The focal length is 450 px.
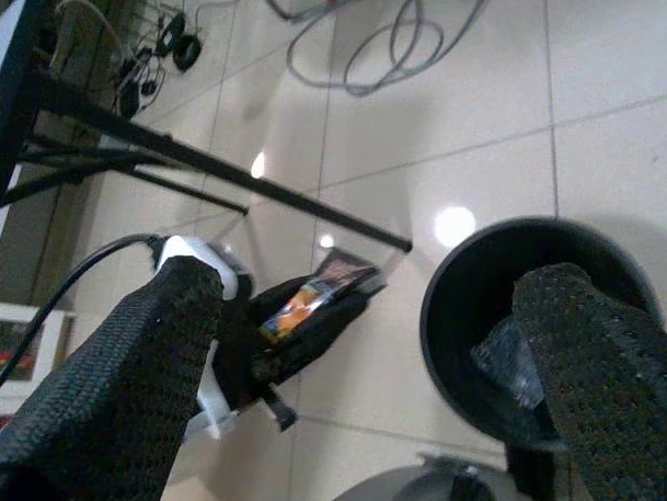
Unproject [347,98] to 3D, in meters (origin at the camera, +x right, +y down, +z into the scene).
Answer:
(0.034, -0.376, 1.085)

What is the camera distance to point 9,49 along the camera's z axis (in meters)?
0.387

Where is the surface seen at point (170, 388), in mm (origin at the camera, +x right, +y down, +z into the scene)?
(-27, 23, 75)

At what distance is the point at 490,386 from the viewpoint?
594 mm

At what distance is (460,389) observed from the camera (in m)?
0.544

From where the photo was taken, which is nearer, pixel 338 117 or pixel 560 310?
pixel 560 310

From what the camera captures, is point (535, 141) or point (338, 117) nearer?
point (535, 141)

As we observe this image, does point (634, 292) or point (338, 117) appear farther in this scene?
point (338, 117)

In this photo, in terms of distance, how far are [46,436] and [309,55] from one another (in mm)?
1300

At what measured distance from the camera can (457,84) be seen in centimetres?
89.1

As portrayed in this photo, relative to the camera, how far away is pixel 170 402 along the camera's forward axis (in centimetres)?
7.4

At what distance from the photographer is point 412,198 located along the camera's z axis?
2.949 feet

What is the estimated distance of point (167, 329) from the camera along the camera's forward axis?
7.5 cm

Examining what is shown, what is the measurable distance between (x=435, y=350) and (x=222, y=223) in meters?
0.918

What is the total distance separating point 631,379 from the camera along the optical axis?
65 millimetres

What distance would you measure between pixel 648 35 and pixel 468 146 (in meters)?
0.318

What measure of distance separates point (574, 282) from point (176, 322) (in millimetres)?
76
